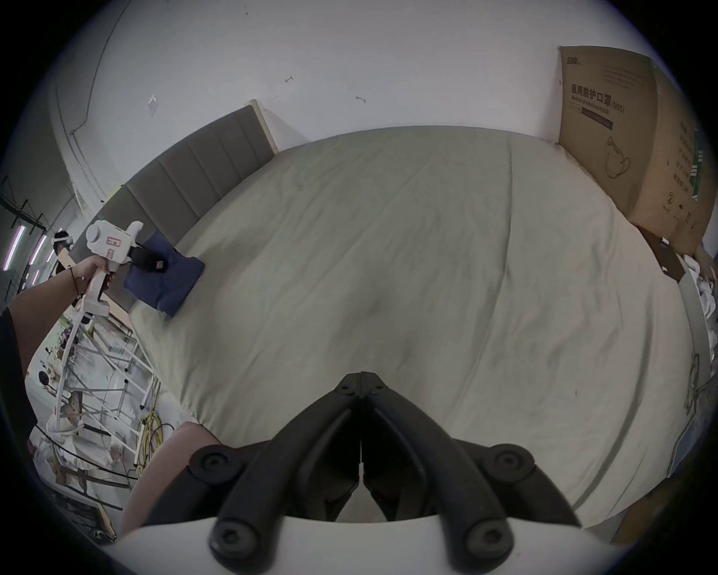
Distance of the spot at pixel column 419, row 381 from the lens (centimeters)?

The depth is 19.1 cm.

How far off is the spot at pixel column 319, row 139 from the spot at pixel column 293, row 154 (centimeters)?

20.4 cm

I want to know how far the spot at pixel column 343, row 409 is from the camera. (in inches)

It's about 3.0 in away.

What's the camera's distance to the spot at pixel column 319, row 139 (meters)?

Close to 0.959 m.

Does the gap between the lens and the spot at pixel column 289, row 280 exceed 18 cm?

Yes

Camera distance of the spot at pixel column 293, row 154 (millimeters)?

Roughly 870 mm from the viewpoint.

